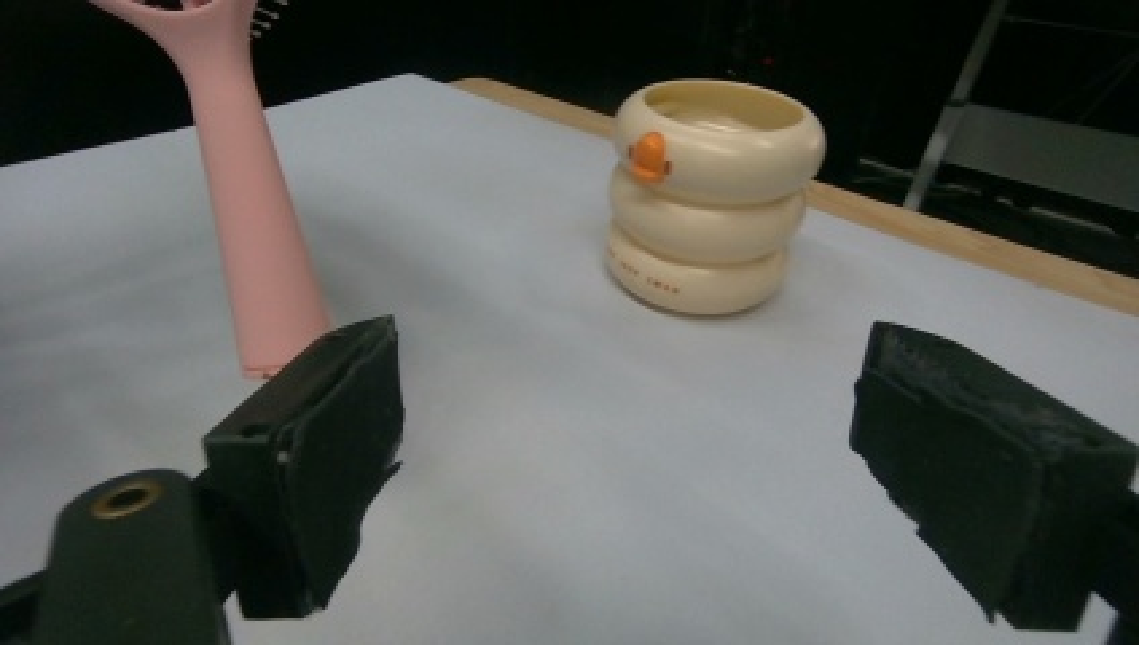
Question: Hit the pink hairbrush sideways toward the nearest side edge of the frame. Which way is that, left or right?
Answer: left

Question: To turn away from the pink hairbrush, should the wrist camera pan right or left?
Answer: right

